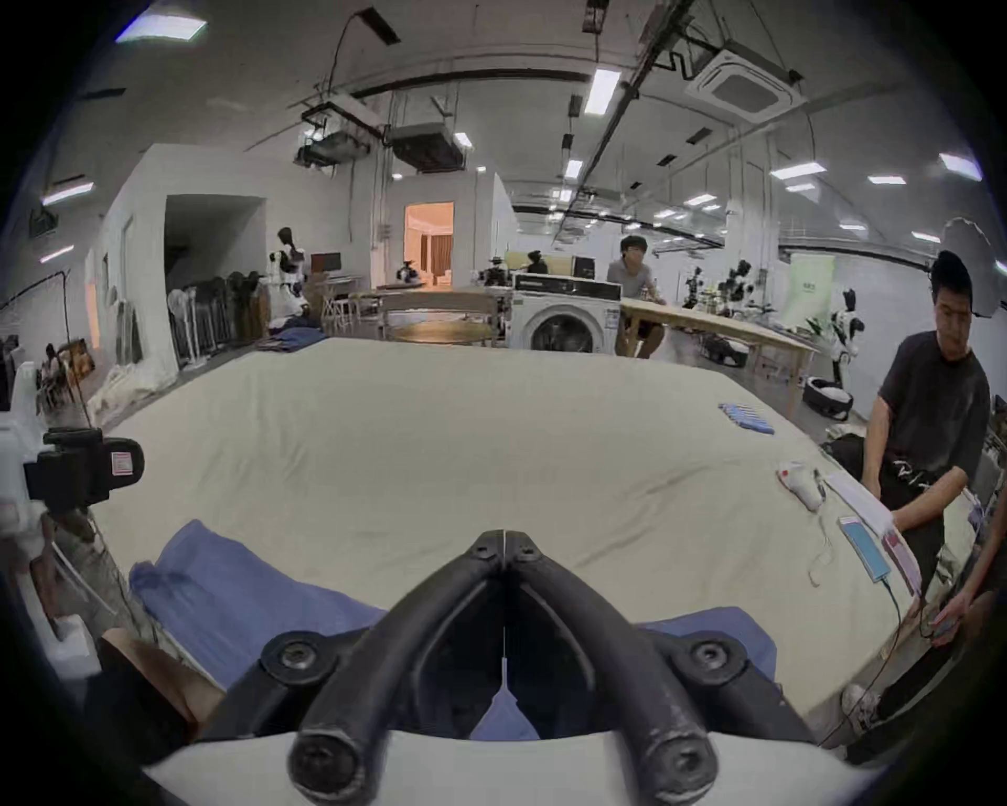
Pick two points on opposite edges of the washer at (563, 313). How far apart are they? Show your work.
Real span ~ 58.3 cm
Edge pixels: (511, 310), (619, 318)
Span in pixels = sqrt((619 - 511)**2 + (318 - 310)**2) = 108 px
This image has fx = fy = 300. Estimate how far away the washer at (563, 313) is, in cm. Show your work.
Depth = focal length * real span / span in pixels = 300 * 58.3 / 108 = 161.9 cm
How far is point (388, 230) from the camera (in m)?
5.60
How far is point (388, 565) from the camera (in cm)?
26.9
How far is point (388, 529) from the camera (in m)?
0.31
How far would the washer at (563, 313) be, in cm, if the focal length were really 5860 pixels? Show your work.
Depth = focal length * real span / span in pixels = 5860 * 58.3 / 108 = 3163.3 cm
